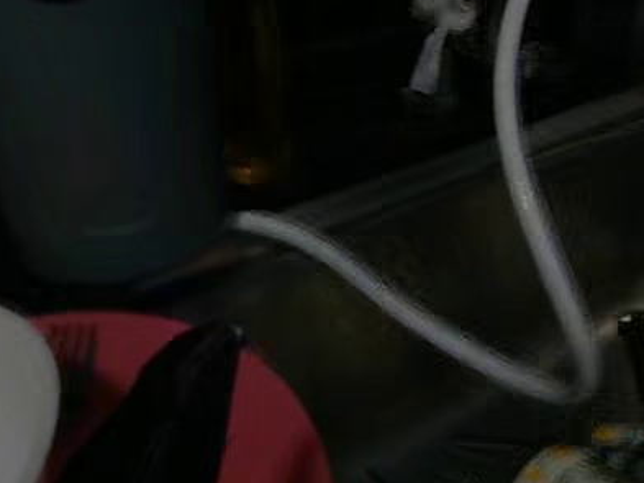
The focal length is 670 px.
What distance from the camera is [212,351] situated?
97 millimetres

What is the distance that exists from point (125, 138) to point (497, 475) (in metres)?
0.330

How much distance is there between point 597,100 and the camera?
0.513 metres

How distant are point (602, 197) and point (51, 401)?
17.84 inches

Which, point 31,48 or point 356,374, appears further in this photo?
point 356,374

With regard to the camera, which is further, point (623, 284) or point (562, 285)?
point (623, 284)

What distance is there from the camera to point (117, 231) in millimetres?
326

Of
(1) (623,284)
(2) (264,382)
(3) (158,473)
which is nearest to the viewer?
(3) (158,473)

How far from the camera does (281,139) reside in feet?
1.376

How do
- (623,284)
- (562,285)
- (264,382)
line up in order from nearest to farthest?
1. (264,382)
2. (562,285)
3. (623,284)

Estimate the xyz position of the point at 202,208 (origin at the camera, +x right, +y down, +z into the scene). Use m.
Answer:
(-0.061, -0.017, 0.352)

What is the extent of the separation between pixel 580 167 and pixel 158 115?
1.079 ft

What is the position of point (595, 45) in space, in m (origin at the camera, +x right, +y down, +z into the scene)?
(0.239, -0.172, 0.555)

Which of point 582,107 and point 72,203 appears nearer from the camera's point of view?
point 72,203

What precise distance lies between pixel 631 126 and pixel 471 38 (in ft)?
0.568

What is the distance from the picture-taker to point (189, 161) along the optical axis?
0.336 metres

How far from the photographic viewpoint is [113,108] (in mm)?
298

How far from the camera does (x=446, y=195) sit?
445 millimetres

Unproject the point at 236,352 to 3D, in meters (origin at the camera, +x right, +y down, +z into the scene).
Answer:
(-0.013, 0.017, 0.105)

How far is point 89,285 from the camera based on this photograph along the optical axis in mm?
337

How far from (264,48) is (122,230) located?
0.442 feet

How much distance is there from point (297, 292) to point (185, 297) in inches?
2.75

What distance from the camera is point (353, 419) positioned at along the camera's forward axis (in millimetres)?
458
